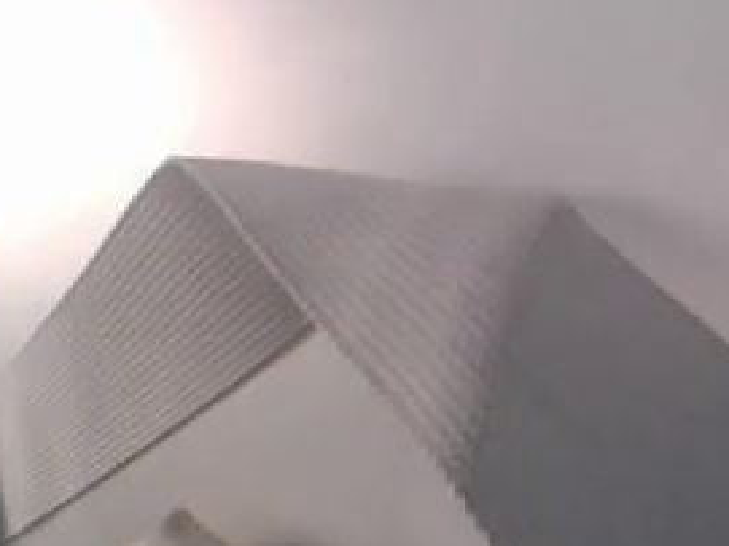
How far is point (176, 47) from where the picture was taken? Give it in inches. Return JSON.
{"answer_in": 10.4}
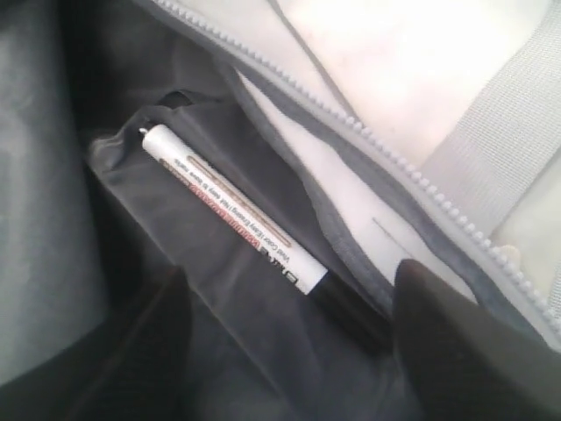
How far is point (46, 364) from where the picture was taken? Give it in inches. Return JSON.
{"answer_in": 2.9}
